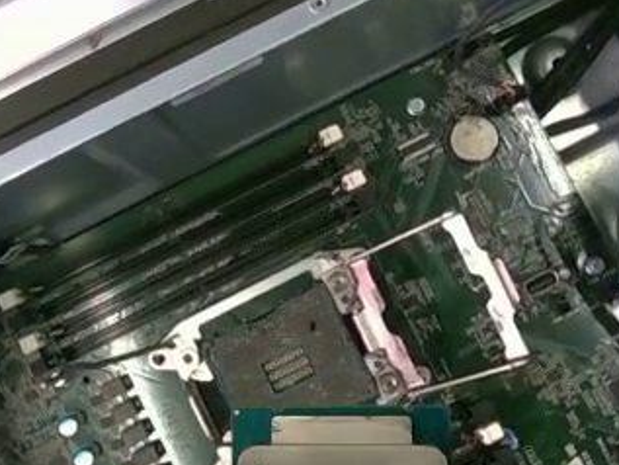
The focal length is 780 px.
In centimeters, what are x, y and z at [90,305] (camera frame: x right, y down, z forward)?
(-9.2, 3.1, 32.7)

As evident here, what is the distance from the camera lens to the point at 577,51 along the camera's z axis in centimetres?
34.1

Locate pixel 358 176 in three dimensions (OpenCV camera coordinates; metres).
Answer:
(0.020, -0.023, 0.314)

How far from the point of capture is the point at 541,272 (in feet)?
1.073

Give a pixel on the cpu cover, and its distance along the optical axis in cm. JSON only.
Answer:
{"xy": [459, 301], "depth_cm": 32.8}

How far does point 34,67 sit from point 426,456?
28.1 cm

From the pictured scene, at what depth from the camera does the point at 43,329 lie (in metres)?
0.316

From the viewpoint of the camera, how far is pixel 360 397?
32.2 cm

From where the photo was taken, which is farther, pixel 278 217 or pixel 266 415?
pixel 278 217

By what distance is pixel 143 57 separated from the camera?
0.600 feet

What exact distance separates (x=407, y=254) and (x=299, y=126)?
0.071 metres

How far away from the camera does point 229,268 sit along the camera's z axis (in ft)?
1.074

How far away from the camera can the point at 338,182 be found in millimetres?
320

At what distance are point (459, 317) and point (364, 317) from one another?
0.042 meters

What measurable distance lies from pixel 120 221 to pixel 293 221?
74 mm

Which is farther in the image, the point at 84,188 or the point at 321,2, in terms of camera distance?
the point at 84,188

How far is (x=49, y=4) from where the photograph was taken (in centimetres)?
36.0

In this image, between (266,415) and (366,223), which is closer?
(266,415)
